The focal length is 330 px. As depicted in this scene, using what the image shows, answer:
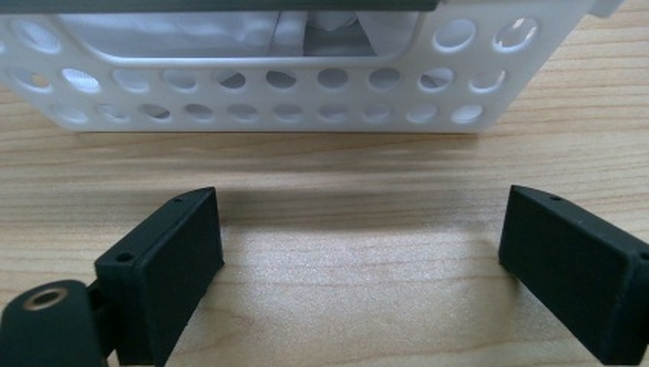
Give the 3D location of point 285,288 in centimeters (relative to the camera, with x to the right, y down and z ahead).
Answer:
(-1.1, 3.1, 9.6)

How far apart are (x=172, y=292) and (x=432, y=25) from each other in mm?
78

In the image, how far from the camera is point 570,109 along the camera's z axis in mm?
124

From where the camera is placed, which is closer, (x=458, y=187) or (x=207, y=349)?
(x=207, y=349)

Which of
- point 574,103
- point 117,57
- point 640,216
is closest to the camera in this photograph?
point 117,57

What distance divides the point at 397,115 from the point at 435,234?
0.039 meters

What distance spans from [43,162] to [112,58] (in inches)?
2.37

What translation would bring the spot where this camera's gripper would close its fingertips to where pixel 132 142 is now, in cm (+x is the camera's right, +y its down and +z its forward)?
(-8.0, -2.1, 0.7)

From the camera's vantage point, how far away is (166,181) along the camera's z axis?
11.2 centimetres

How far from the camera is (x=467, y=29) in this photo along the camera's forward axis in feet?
0.248

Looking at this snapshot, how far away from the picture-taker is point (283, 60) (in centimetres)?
8.3

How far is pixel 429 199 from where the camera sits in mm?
108

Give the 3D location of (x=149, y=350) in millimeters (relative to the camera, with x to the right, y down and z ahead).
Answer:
(-31, 30, 59)

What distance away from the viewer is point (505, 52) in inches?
3.14

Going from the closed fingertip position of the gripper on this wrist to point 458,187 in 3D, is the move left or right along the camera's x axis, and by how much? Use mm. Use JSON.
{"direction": "right", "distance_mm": 34}

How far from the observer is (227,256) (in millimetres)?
101

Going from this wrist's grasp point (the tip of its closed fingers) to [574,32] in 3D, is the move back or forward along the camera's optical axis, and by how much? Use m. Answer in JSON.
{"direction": "forward", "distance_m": 0.031}

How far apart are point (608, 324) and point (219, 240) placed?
0.088 m

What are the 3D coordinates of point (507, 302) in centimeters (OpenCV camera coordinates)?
(5.2, 3.4, 9.4)

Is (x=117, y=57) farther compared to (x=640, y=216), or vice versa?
(x=640, y=216)

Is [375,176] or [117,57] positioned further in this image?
[375,176]

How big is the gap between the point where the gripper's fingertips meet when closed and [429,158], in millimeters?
30

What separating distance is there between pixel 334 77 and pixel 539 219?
0.061 metres

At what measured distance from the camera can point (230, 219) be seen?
106mm

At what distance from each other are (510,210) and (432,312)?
0.035m

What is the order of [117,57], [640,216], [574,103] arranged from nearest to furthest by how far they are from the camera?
[117,57]
[640,216]
[574,103]

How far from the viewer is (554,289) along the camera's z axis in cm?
7.2
